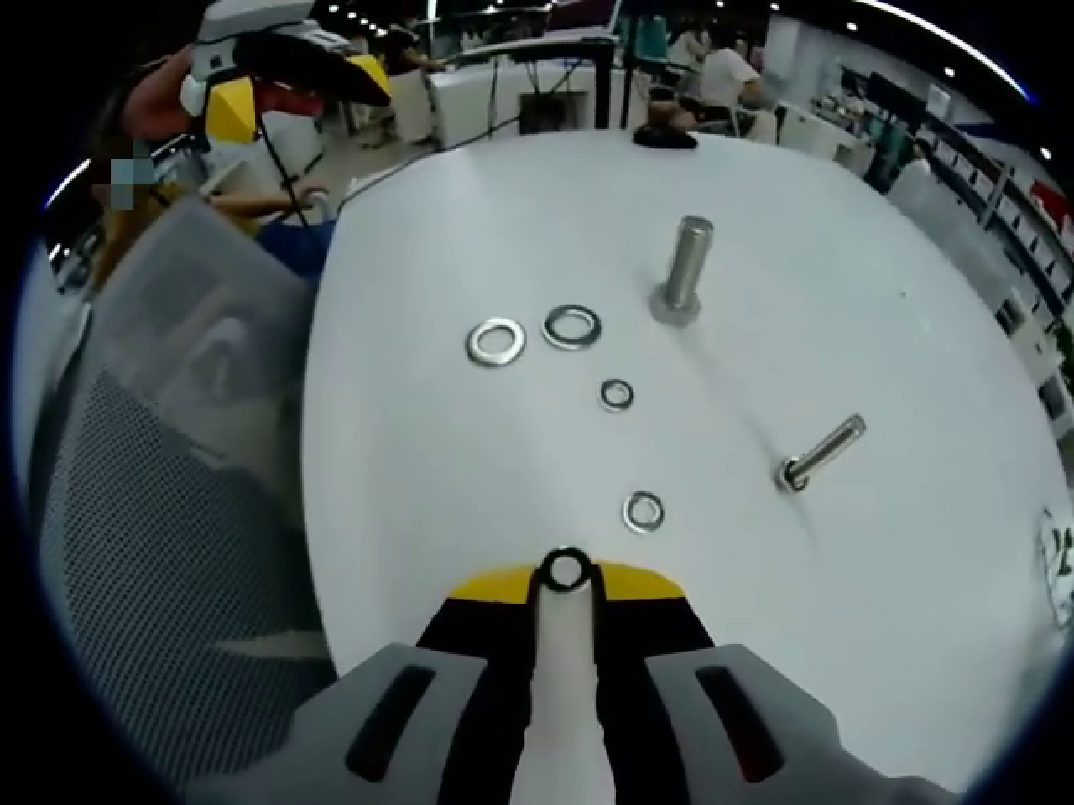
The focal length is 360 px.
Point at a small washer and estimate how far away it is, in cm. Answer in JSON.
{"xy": [568, 311], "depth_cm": 20.9}
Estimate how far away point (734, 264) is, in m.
0.238
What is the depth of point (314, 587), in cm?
12.7
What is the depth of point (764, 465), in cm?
15.4
